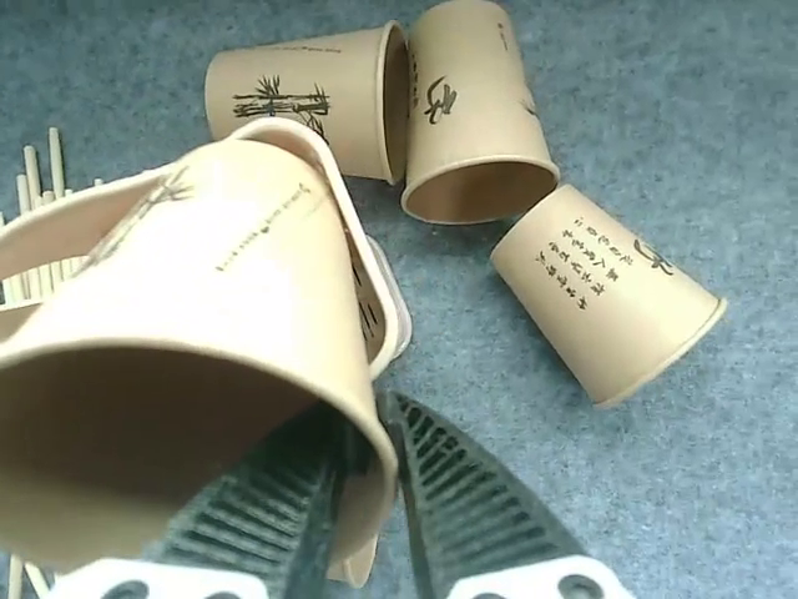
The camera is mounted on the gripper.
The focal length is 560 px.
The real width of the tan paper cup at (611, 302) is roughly 6.0 centimeters.
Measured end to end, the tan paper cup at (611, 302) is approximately 8.8 centimeters.
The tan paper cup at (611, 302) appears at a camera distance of 23.7 centimeters.
